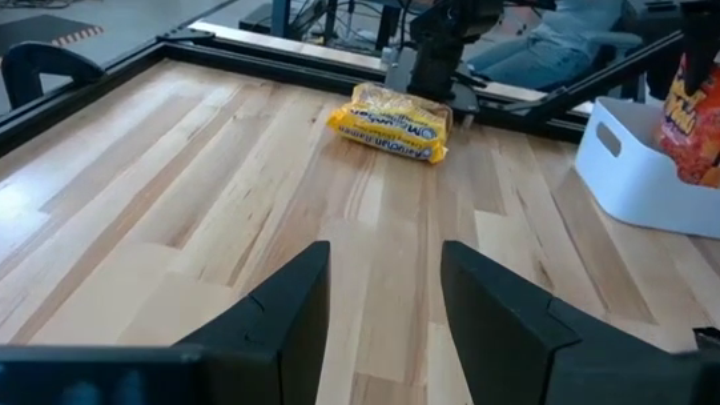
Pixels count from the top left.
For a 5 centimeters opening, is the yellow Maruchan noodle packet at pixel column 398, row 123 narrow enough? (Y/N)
N
